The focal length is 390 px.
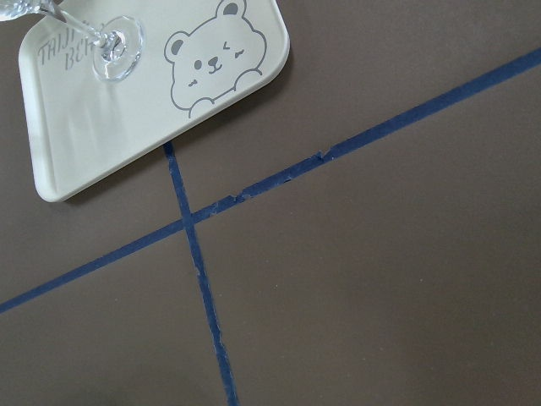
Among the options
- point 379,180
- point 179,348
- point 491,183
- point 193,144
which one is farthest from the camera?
point 193,144

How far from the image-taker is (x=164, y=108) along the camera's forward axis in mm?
369

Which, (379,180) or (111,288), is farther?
(111,288)

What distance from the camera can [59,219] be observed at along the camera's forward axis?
416mm

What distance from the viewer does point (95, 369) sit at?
36.7 centimetres

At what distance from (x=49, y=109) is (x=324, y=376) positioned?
1.334 feet

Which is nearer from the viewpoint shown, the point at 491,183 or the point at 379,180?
the point at 491,183

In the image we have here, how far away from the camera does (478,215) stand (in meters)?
0.246

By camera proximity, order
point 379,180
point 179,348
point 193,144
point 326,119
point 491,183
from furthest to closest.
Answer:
point 193,144, point 179,348, point 326,119, point 379,180, point 491,183

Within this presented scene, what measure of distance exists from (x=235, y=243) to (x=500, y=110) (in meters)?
0.210

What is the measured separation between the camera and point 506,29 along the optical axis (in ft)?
0.830

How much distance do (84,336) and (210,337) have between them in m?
0.147

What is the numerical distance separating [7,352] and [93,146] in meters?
0.247

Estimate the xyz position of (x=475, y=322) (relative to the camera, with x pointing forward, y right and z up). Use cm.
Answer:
(24.0, 12.5, -7.4)

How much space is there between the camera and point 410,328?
0.837 ft

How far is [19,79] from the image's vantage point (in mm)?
483

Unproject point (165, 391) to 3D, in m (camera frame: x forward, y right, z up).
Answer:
(0.330, -0.090, -0.160)

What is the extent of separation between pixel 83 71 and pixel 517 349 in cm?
46.5

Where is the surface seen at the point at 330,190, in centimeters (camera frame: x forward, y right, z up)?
(29.0, 4.3, 0.8)

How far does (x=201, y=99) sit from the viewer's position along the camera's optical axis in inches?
13.79

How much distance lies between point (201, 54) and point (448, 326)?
298 mm

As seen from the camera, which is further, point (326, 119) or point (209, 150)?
point (209, 150)

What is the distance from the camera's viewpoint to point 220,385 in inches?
12.14
